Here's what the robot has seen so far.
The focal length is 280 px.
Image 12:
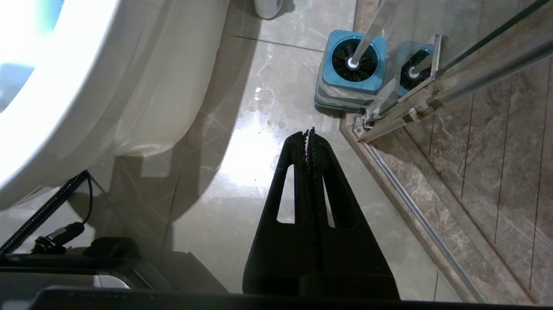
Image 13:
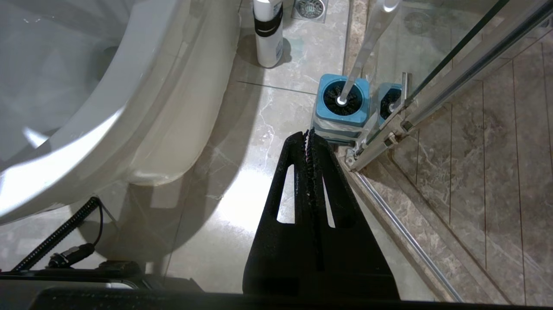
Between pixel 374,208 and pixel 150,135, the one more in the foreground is pixel 150,135.
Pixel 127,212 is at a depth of 64 centimetres.
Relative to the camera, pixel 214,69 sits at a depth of 63 centimetres.
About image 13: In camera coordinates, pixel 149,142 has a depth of 43 centimetres.
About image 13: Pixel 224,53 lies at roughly 68 centimetres from the camera.
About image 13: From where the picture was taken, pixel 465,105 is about 68 centimetres away.
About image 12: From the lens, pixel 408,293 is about 56 centimetres away.
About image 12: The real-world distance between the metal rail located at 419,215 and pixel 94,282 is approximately 54 centimetres.
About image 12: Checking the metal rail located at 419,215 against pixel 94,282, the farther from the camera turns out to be the metal rail located at 419,215.
